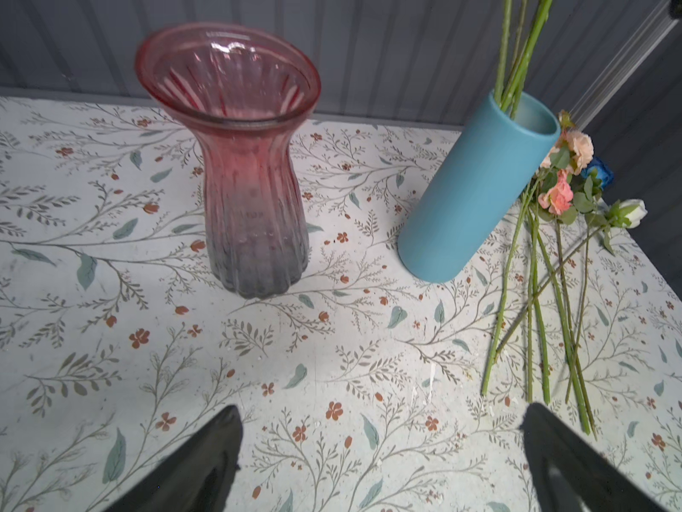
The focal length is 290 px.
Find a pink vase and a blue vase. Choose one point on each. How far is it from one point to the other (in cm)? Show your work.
Pink vase: at (226, 77), depth ≈ 19.9 cm
Blue vase: at (494, 158), depth ≈ 24.9 cm
Difference across the image ≈ 20.9 cm
Depth difference = 24.9 - 19.9 = 5.0 cm
Distance = sqrt(difference across the image^2 + depth difference^2) = sqrt(20.9^2 + 5.0^2) = 21.5 cm
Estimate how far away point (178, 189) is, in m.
0.366
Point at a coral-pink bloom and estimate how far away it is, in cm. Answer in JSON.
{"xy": [556, 199], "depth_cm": 50.4}
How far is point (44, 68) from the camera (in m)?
0.389
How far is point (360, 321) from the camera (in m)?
0.342
